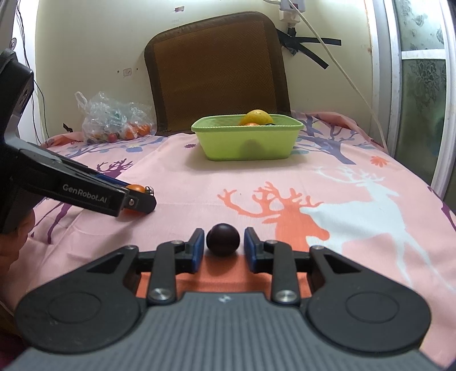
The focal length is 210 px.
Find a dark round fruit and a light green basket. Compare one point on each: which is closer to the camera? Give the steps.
Dark round fruit: at (222, 240), depth ≈ 13.0 cm
Light green basket: at (225, 141), depth ≈ 29.7 cm
Depths: 13.0 < 29.7
Closer: dark round fruit
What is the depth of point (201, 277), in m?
0.136
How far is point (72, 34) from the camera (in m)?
0.520
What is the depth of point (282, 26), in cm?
44.3
